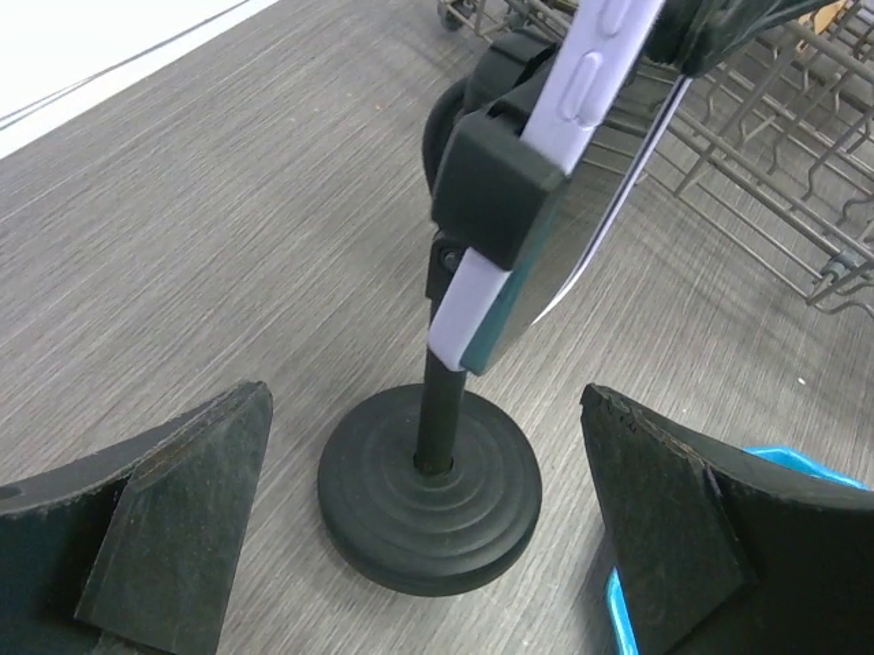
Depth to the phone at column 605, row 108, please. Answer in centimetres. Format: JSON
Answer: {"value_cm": 8.8}
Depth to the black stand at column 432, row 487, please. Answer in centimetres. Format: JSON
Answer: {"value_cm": 25.1}
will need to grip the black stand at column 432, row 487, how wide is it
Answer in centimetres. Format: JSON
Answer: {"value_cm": 10.6}
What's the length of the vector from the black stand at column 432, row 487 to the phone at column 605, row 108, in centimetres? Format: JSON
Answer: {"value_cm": 20.0}
